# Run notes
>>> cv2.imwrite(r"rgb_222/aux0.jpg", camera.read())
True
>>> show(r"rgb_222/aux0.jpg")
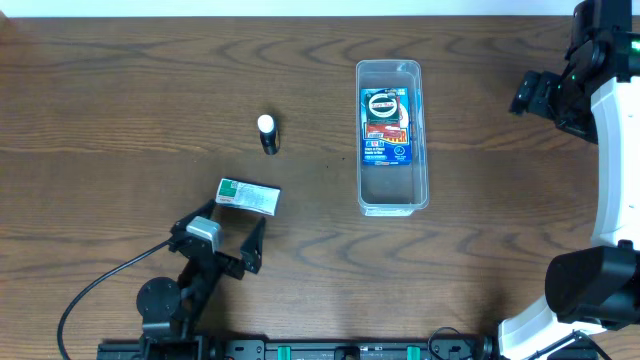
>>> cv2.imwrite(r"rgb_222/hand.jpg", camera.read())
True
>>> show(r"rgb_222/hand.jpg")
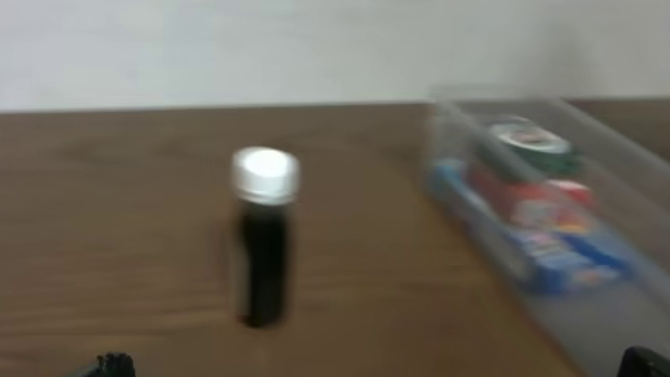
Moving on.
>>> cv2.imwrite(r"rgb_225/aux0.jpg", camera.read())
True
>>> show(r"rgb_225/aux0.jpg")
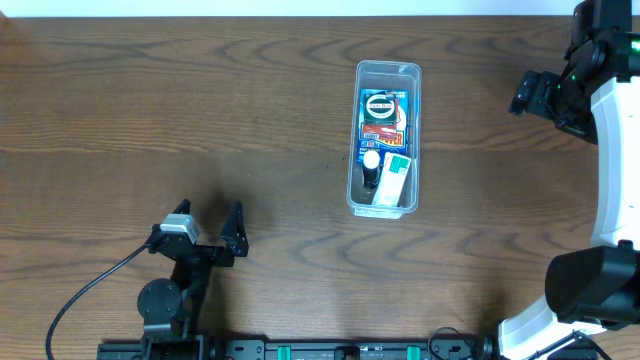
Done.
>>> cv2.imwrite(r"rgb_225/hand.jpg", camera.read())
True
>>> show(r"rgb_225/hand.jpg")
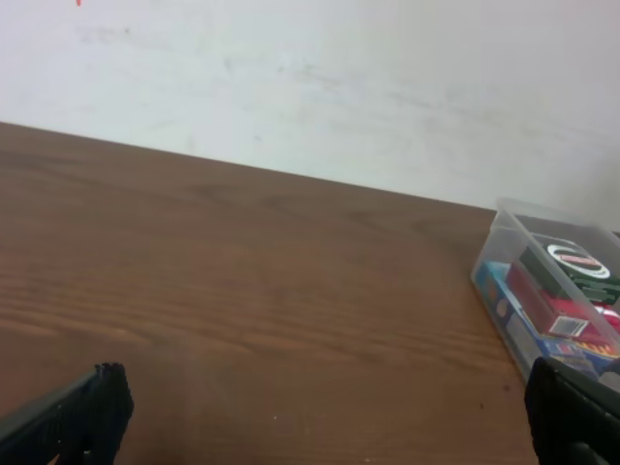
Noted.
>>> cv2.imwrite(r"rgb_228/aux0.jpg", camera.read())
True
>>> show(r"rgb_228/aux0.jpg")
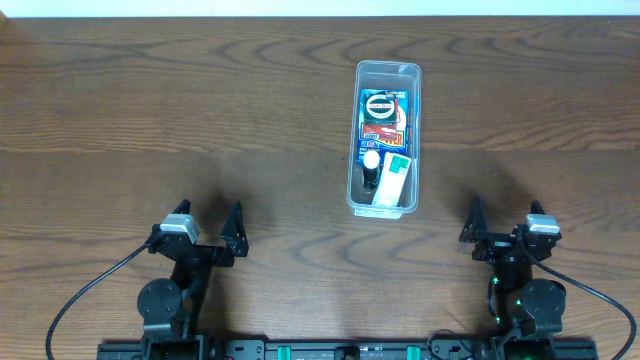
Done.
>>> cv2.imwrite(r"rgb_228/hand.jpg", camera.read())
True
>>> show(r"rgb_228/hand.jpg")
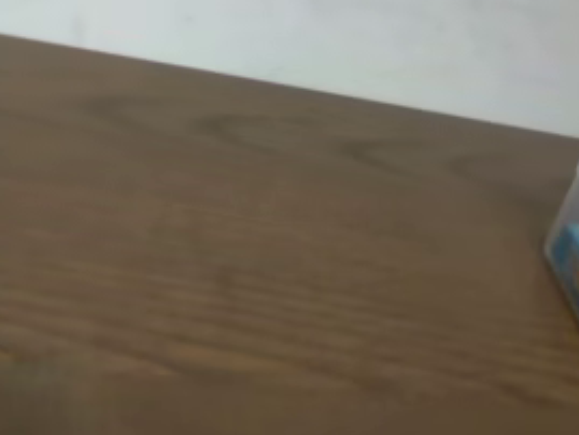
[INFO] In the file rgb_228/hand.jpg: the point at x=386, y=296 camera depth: 41.0 cm
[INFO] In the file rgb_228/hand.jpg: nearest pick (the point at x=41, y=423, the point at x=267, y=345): The point at x=41, y=423
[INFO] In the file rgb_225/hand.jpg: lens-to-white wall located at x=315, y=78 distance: 55.0 cm
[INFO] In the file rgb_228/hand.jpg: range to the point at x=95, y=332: 33.2 cm
